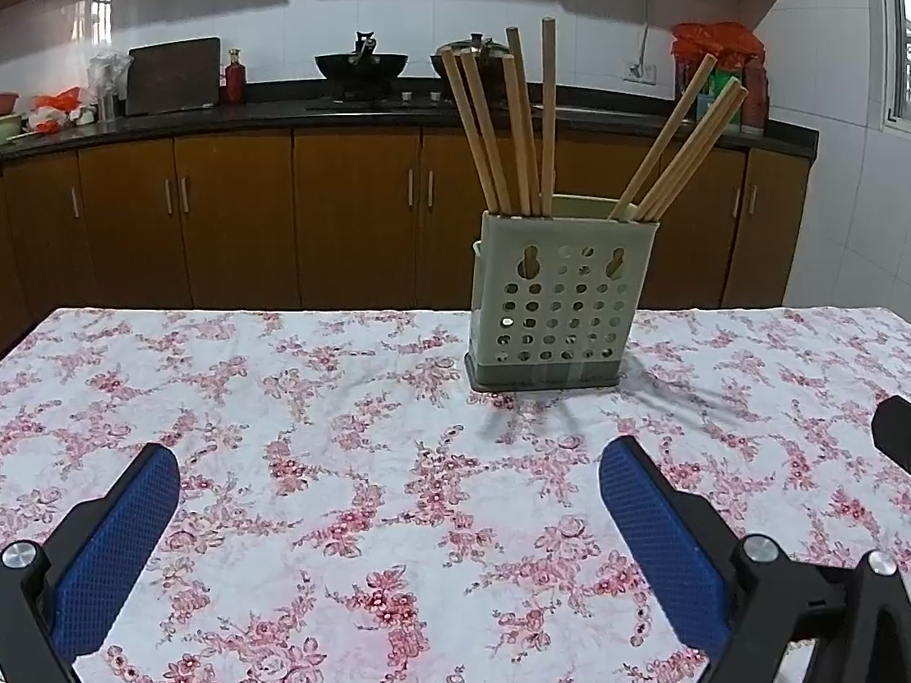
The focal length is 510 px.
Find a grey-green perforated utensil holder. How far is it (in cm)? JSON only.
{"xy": [558, 286], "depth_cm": 36.4}
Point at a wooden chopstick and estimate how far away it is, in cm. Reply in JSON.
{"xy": [490, 193], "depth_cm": 32.4}
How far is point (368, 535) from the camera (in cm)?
26.5
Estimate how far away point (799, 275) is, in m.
1.578
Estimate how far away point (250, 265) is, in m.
1.610
